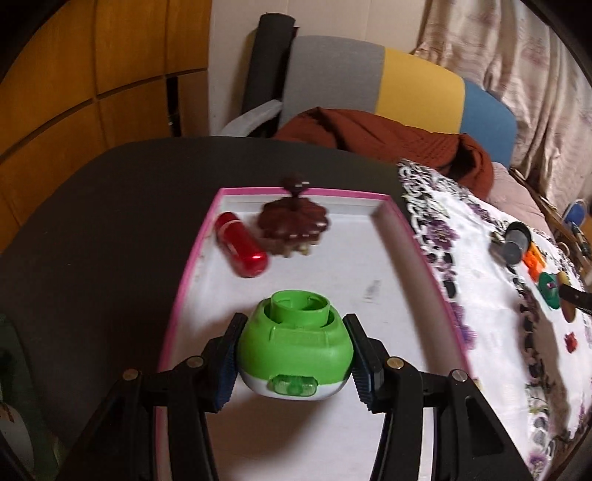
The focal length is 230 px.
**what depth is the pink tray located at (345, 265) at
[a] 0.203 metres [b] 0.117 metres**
[a]

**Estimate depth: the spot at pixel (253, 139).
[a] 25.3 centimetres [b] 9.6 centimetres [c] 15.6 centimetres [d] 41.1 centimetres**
[d]

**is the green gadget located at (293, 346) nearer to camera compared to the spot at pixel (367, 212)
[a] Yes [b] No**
[a]

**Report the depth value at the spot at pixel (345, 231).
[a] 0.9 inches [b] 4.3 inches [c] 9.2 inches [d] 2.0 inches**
[c]

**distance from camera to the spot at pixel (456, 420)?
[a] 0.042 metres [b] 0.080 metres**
[a]

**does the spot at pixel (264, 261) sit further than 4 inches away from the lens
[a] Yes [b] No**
[a]

